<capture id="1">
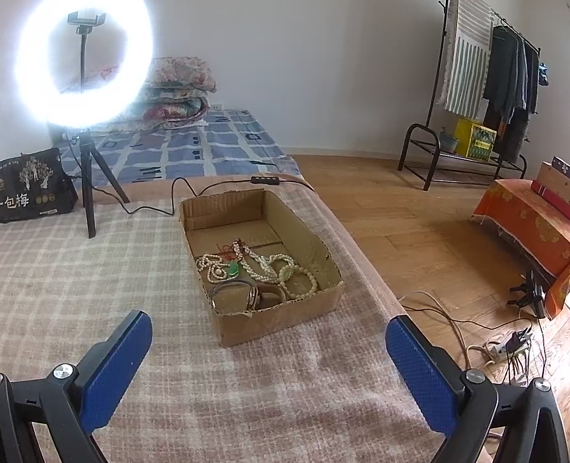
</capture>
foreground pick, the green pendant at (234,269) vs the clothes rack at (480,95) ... green pendant
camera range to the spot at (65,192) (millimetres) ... 470
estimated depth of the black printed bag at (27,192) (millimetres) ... 424
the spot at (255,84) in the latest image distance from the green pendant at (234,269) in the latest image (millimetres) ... 1485
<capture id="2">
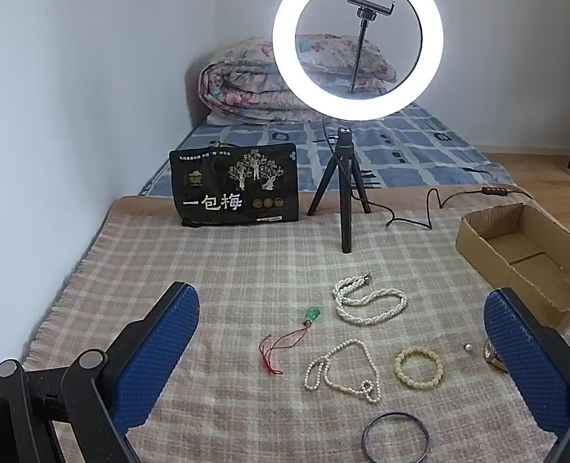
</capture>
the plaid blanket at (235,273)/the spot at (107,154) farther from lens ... spot at (107,154)
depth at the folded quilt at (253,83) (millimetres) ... 1170
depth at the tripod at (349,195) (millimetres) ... 568
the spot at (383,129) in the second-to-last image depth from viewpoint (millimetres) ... 1942
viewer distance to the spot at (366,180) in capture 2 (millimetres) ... 830
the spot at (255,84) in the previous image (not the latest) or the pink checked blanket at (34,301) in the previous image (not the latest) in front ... pink checked blanket at (34,301) in the previous image (not the latest)
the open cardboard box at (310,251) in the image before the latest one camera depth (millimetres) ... 420
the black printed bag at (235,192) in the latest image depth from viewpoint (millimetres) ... 623
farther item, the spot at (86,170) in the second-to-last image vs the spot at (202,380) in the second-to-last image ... spot at (86,170) in the second-to-last image
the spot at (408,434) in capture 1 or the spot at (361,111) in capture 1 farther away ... spot at (361,111) in capture 1
